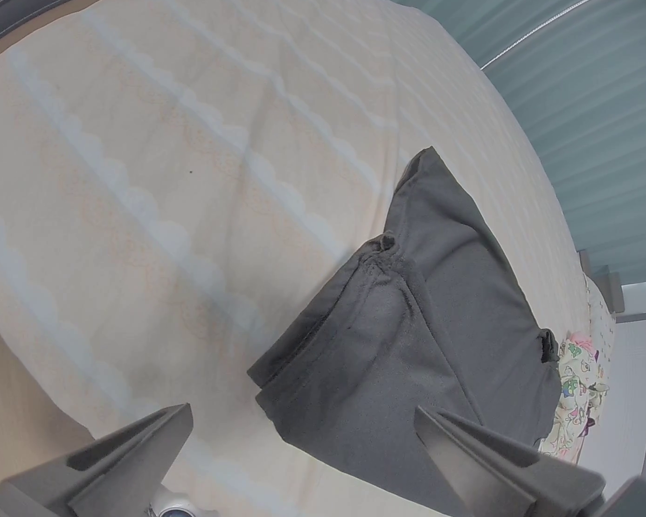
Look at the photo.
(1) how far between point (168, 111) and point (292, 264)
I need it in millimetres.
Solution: 138 millimetres
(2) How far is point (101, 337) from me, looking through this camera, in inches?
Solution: 3.5 inches
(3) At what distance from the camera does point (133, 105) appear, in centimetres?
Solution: 12.5 centimetres
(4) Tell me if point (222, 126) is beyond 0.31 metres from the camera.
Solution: nope
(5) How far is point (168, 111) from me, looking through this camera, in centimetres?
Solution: 13.7 centimetres
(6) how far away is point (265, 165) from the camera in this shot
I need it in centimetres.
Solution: 16.2 centimetres
